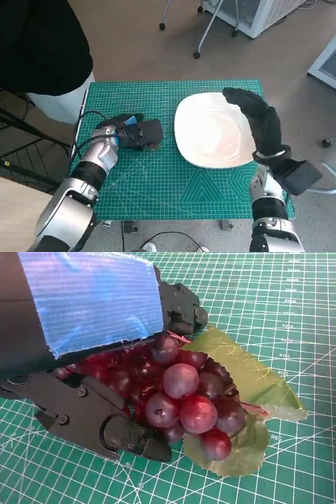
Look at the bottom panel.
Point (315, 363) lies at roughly 15.9 centimetres from the camera.
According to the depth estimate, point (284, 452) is 13.1 centimetres from the camera.
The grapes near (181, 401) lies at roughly 10.6 centimetres from the camera.
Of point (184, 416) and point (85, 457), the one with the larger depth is point (85, 457).
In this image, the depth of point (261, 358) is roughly 17.0 centimetres.
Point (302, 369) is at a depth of 15.9 centimetres.
